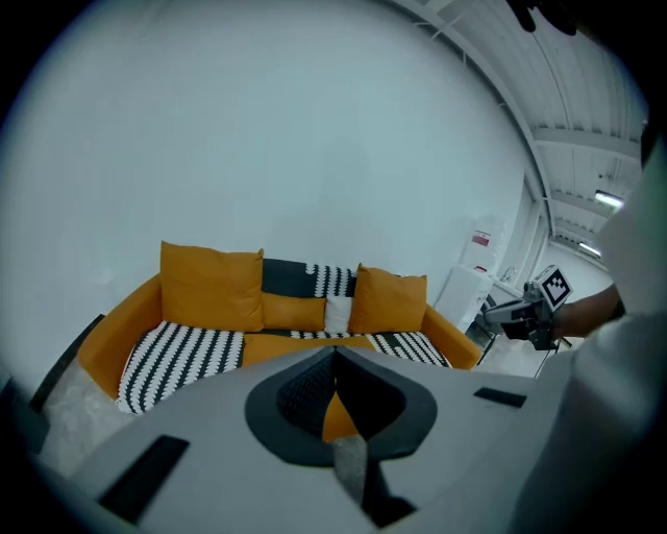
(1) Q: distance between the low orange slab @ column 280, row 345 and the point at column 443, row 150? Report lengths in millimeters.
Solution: 1469 mm
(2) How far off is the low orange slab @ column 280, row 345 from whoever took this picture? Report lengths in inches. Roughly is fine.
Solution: 21 in
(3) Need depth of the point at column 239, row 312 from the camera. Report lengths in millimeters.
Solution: 601 mm
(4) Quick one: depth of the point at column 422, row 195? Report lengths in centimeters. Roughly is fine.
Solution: 88 cm
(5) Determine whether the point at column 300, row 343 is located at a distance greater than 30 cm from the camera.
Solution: yes
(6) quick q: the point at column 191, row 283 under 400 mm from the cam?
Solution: no
